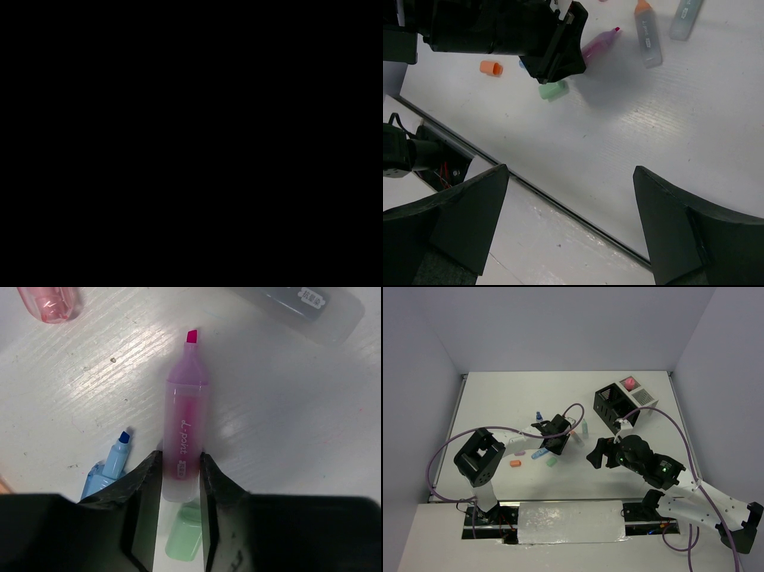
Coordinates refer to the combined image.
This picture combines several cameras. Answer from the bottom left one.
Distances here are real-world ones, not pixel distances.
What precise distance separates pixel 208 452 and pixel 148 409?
0.151 feet

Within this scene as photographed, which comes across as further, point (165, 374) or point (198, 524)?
point (198, 524)

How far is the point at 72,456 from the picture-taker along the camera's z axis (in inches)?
5.92

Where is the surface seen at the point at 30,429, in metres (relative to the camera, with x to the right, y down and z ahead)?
(-0.099, -0.001, 0.142)

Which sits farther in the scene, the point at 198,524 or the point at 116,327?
the point at 198,524

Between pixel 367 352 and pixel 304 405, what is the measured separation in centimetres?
4.1

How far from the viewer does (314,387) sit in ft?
0.43

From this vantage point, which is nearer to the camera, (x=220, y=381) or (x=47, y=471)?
(x=220, y=381)

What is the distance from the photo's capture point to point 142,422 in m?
0.14

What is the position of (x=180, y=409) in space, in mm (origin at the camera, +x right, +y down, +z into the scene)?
(-5, -12, 126)

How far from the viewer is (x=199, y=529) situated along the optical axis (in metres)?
0.16

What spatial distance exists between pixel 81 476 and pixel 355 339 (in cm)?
18.3

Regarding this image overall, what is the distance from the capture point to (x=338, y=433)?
145mm

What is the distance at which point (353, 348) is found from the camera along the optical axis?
0.405 feet

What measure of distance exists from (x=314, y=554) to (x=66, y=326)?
0.14 meters

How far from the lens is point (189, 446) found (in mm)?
134

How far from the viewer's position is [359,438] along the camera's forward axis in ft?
0.48
